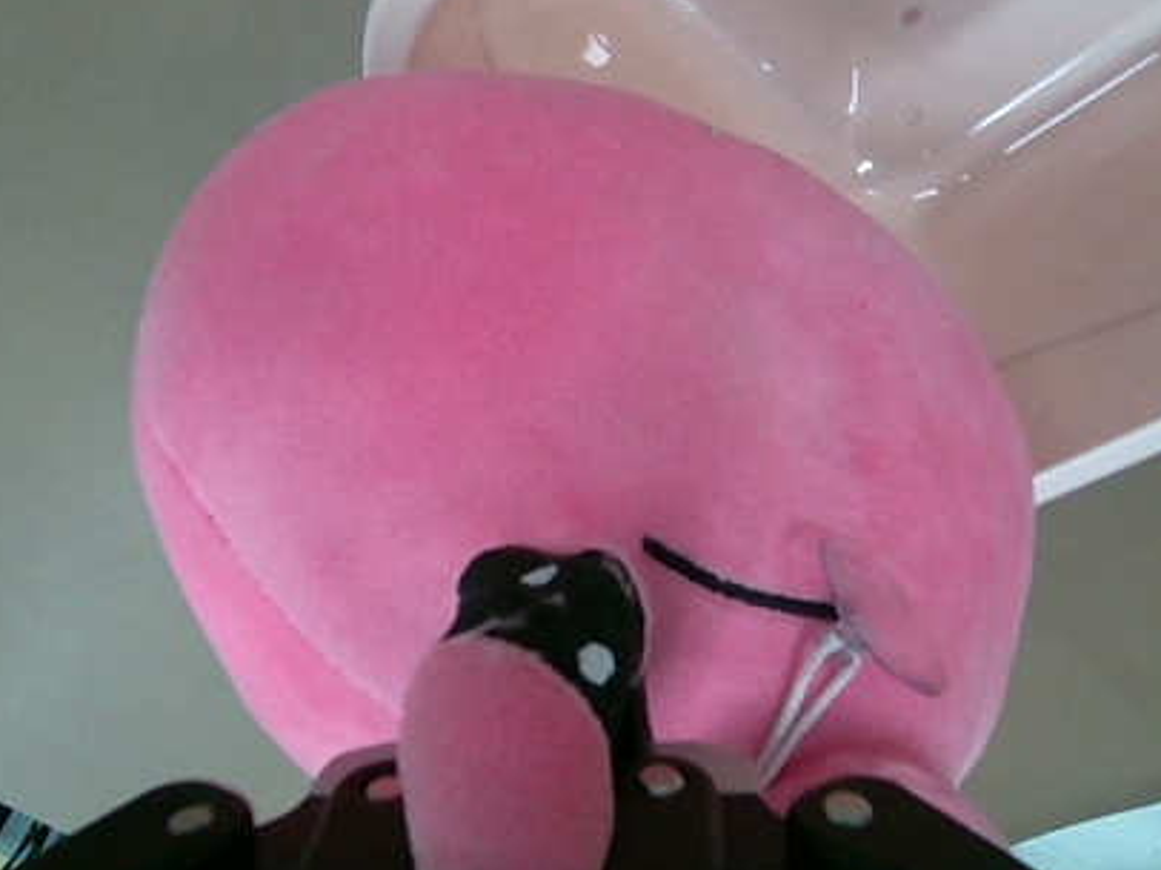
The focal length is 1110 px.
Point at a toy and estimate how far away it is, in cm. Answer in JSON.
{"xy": [470, 313], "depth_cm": 16.7}
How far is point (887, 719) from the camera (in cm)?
14.1
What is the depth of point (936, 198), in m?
0.41
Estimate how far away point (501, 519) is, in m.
0.16
